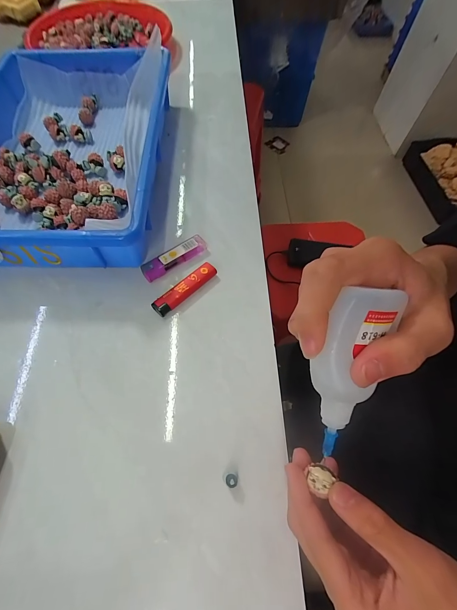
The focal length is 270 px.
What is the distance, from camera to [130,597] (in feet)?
0.527

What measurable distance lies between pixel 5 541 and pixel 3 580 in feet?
0.077

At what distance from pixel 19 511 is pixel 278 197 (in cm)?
194.9

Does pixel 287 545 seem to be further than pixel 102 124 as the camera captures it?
No

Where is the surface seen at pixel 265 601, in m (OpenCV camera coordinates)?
(0.025, 0.202, 0.164)

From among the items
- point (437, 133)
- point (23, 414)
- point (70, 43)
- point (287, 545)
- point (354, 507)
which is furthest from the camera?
point (437, 133)

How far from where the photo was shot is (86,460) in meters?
0.203

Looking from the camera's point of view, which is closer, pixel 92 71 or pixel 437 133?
pixel 92 71

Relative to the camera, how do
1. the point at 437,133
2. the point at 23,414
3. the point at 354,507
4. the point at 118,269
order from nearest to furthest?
1. the point at 354,507
2. the point at 23,414
3. the point at 118,269
4. the point at 437,133

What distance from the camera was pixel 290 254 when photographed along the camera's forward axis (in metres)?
0.721

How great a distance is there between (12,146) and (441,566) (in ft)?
2.040

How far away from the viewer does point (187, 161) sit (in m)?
0.416

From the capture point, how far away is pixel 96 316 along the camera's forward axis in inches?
11.03

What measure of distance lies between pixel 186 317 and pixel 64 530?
0.666ft

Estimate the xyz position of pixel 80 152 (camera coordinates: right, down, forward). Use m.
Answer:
(-0.222, -0.219, 0.423)

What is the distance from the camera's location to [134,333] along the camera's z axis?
27.2cm

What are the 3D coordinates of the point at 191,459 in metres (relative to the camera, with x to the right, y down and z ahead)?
(-0.032, 0.131, 0.212)

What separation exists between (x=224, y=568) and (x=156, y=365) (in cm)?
16.7

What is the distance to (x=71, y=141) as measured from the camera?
1.382 feet

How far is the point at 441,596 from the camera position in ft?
0.403

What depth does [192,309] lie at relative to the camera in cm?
28.9

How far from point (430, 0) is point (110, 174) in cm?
189.0

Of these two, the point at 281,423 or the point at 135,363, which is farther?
the point at 135,363
